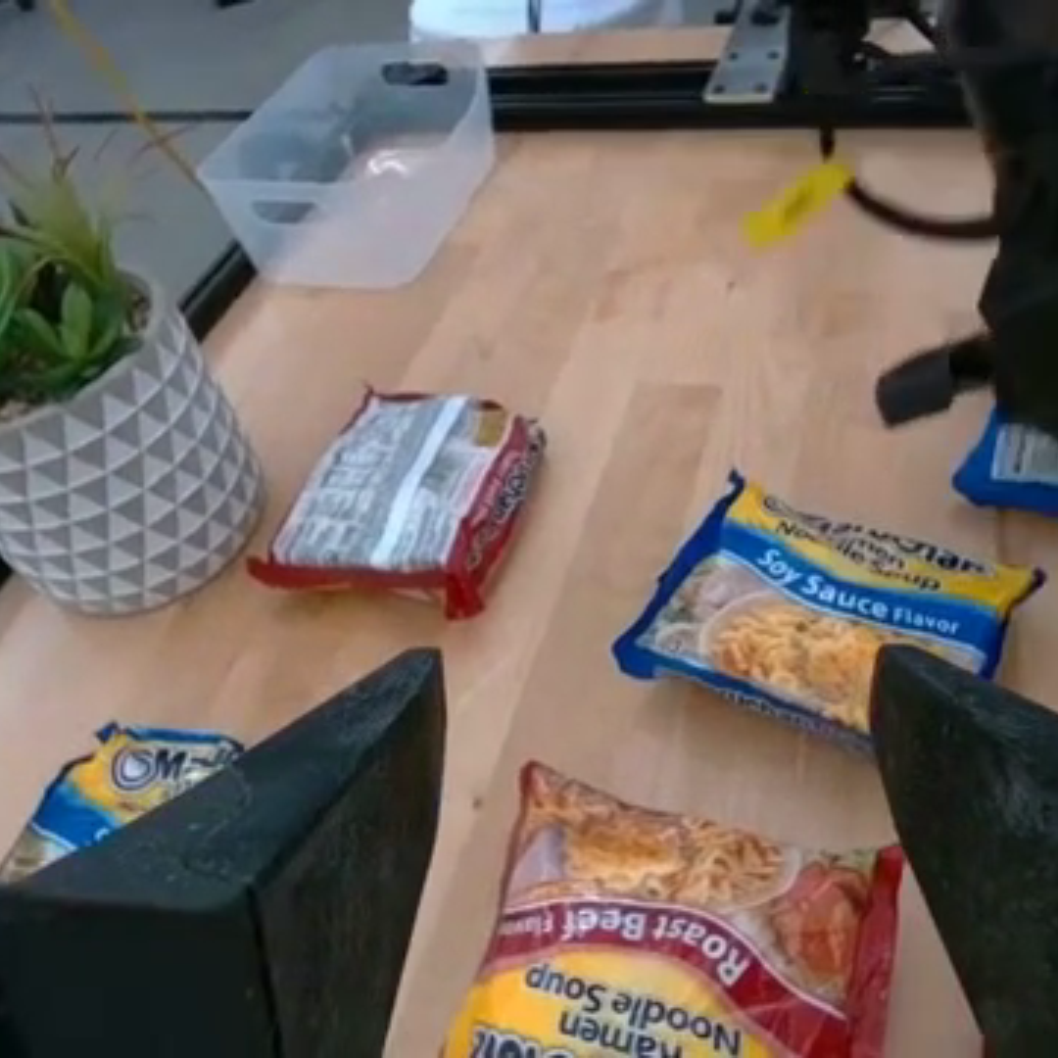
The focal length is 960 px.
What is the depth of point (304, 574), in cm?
43.8
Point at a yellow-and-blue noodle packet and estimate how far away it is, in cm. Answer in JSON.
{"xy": [797, 589], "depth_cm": 36.9}
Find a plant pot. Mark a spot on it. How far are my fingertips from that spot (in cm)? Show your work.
Where the fingertips would meet: at (668, 705), depth ≈ 11.0 cm
Plant pot: at (107, 486), depth ≈ 41.5 cm
Ahead = object depth − fingertip depth = 41.5 − 11.0 = 30.5 cm
Right of the fingertips ≈ -21.7 cm
Down from the fingertips ≈ -4.2 cm
Total distance = √(ahead² + right² + down²) = √(30.5² + (-21.7)² + (-4.2)²) = 37.7 cm
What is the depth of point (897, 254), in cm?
57.1
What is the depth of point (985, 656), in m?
0.354
